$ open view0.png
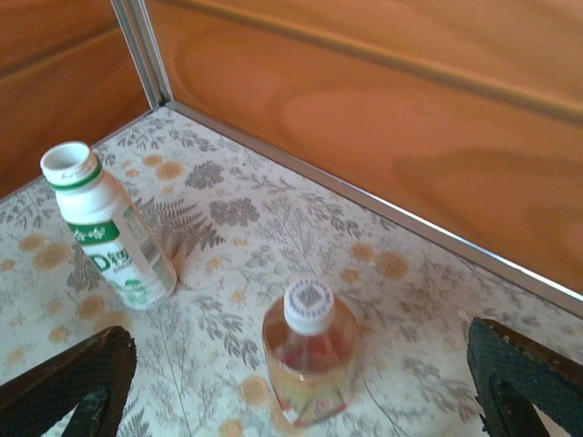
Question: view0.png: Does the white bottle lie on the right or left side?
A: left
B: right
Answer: A

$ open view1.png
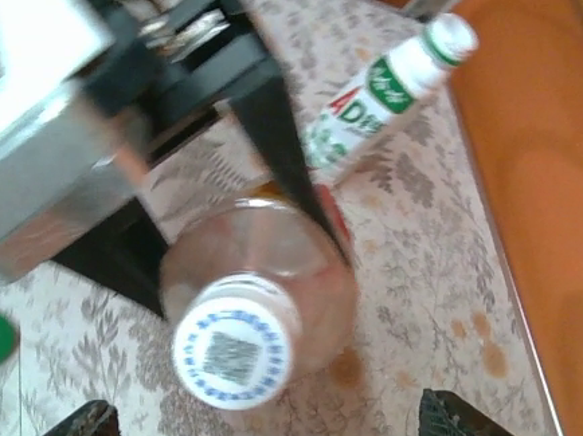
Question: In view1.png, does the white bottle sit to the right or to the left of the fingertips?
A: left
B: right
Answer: B

